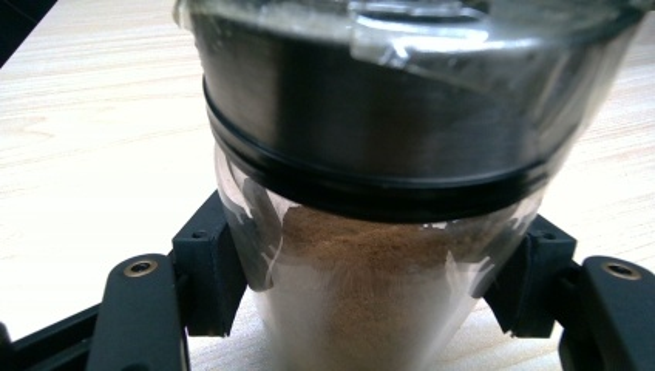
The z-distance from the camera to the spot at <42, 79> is 24.8 centimetres.
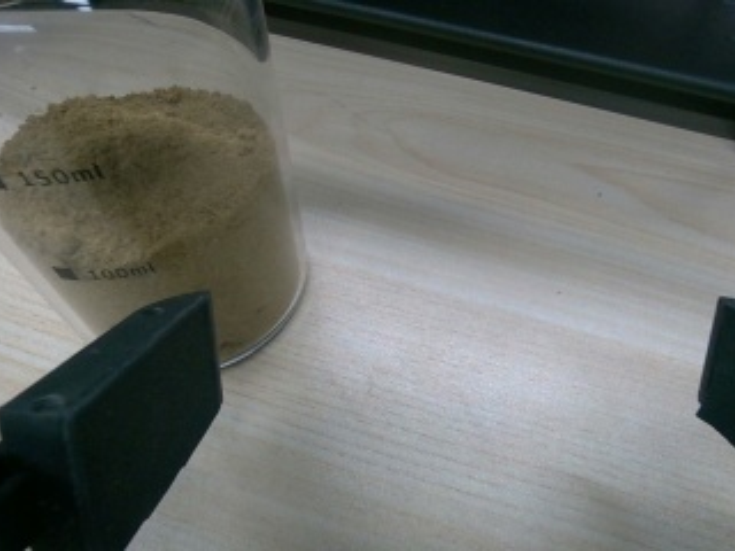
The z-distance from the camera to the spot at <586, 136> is 21.1 centimetres.
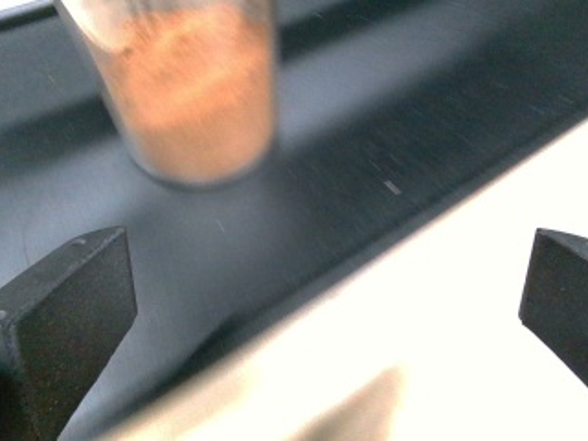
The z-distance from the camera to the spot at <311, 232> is 18.3 centimetres.
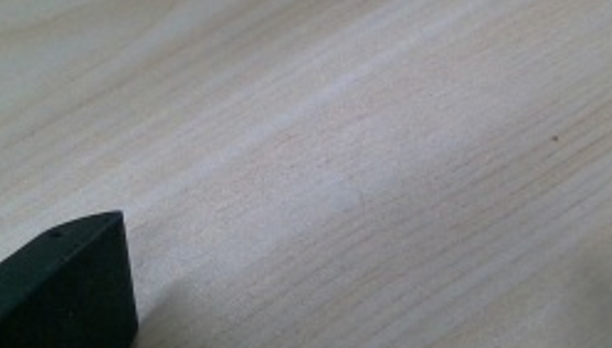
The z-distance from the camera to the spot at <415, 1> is 17.8 centimetres.
